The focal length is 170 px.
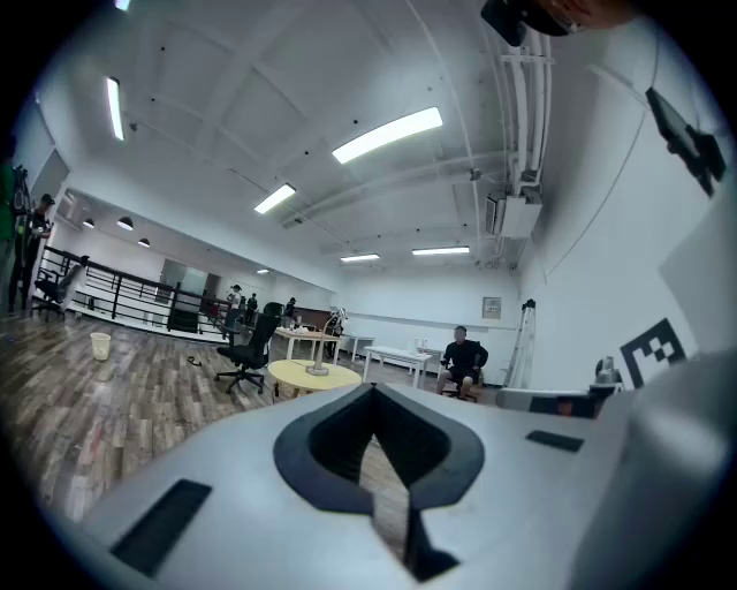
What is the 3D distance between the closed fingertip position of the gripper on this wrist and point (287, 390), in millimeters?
2582

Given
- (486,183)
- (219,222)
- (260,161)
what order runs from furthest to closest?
(219,222) → (260,161) → (486,183)

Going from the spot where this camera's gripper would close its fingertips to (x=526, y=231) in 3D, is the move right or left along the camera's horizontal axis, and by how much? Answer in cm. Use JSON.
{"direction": "right", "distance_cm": 247.0}

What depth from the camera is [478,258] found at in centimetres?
358.7

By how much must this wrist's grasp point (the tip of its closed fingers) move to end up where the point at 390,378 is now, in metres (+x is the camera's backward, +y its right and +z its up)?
(-3.468, 0.410, -1.738)

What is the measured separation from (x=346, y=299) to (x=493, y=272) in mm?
4673

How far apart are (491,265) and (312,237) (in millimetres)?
5028

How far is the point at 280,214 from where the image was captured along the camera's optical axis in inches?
159.37

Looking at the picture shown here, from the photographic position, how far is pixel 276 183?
3.035m

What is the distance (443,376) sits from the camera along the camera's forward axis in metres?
2.409

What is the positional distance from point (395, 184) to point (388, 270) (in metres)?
3.053

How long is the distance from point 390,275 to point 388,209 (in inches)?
94.72

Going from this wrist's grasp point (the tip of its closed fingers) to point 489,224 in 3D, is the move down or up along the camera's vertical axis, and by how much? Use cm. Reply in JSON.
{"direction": "up", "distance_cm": 121.5}

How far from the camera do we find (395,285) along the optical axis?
528.8cm

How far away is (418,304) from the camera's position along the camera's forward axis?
15.694 ft

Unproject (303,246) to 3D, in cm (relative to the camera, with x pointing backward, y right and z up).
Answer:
(-501.4, -209.2, 155.3)

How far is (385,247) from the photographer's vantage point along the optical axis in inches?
176.96

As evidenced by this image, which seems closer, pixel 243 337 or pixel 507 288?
pixel 507 288

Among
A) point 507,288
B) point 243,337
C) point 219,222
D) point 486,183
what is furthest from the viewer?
point 243,337

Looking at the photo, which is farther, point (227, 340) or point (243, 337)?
point (243, 337)

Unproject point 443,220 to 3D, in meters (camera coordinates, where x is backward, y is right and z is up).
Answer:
(-3.281, 1.491, 1.574)

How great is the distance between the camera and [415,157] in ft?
7.089

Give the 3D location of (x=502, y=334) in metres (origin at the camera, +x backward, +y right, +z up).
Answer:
(-3.538, 3.125, -0.912)

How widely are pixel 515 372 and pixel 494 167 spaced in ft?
10.835

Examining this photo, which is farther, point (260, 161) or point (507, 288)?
point (507, 288)

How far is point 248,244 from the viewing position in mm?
3679

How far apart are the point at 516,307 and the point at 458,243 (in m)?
2.097
